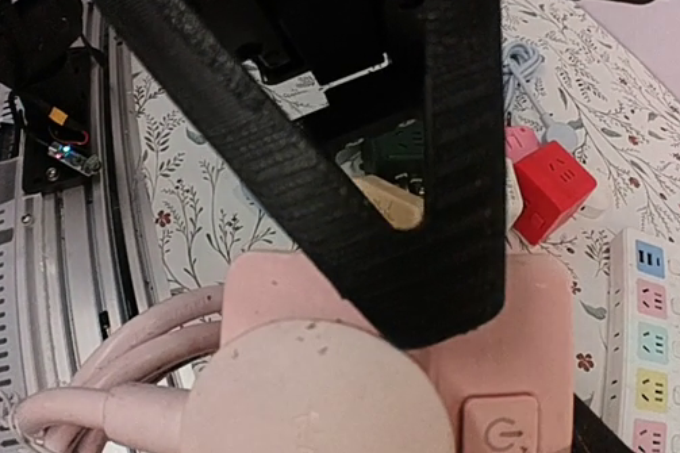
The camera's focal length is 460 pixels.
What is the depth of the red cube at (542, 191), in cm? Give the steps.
Real size: about 6.3 cm
Edges: (515, 163), (568, 217)
Size in pixels = sqrt((568 - 515)^2 + (217 - 163)^2) = 76 px
Depth = focal length * real size / size in pixels = 460 * 6.3 / 76 = 38.1 cm
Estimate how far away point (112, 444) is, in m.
0.23
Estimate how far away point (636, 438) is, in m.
0.26
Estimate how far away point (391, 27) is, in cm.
13.7
